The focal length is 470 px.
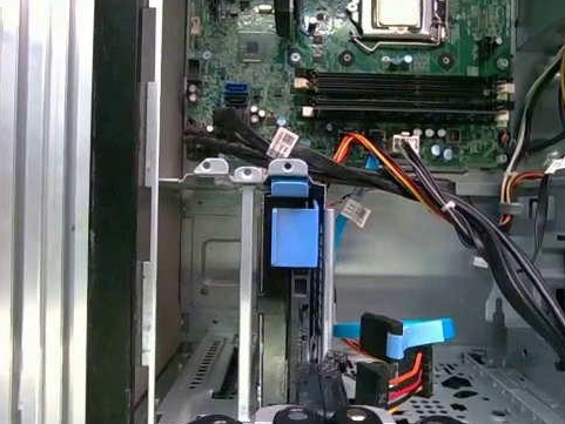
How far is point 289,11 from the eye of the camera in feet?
0.920

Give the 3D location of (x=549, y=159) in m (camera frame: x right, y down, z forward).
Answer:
(0.206, -0.041, 0.352)

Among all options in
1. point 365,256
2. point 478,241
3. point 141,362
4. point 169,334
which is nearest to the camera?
point 141,362

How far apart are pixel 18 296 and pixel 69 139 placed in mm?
132

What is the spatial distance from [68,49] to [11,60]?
0.047 meters

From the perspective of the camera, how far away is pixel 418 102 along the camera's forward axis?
0.339 m

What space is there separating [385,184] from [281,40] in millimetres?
140

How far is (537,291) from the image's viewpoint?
10.11 inches

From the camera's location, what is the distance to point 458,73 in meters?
0.345

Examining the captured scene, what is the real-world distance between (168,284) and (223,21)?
0.196 meters

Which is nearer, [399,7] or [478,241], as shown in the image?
[478,241]

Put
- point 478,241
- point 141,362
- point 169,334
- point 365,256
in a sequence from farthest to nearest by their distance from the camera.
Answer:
1. point 365,256
2. point 169,334
3. point 478,241
4. point 141,362

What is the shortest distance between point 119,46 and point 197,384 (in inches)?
7.03

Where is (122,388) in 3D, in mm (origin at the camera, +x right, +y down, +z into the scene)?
(-66, 72, 193)

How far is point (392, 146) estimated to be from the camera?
0.324 m

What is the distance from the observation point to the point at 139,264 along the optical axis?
7.71 inches

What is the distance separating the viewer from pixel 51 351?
0.371 metres

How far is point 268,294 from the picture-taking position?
0.700ft

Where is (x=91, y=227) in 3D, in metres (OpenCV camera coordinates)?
(-0.078, 0.006, 0.191)

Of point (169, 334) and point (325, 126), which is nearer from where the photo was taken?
point (169, 334)

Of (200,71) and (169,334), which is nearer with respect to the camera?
(169,334)

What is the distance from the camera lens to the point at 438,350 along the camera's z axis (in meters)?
0.364

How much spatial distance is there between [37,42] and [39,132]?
0.233 feet
